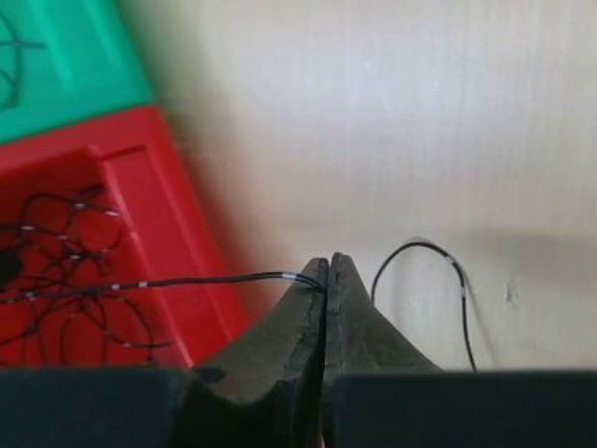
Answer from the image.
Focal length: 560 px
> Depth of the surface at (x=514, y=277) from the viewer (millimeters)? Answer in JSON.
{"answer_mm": 192}
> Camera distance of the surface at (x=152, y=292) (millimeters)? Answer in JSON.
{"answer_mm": 220}
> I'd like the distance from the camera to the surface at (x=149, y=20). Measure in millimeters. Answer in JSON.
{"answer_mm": 250}
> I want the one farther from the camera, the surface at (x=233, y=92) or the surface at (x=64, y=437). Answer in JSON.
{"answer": "surface at (x=233, y=92)"}
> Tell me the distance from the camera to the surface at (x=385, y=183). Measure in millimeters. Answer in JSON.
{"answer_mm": 210}
